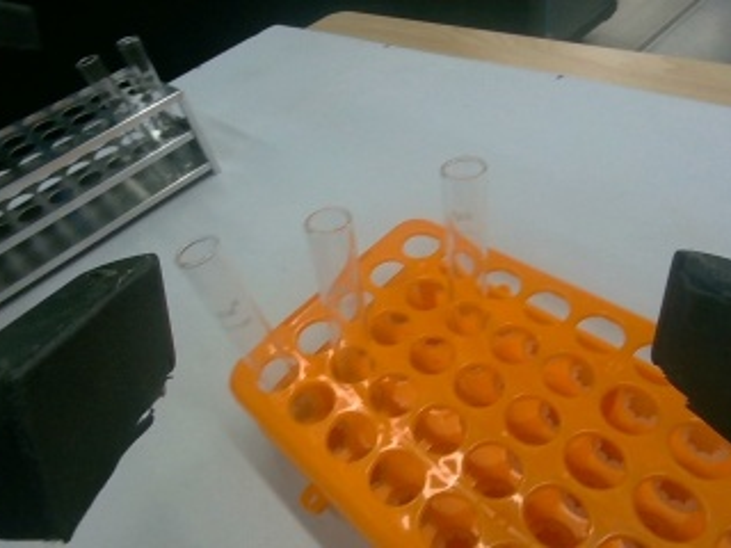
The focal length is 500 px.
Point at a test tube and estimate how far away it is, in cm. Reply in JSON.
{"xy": [467, 167], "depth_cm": 16.3}
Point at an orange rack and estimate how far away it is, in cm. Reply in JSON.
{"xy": [489, 428], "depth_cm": 16.9}
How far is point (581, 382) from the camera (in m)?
0.179
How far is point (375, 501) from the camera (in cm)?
16.0
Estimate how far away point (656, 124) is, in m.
0.346
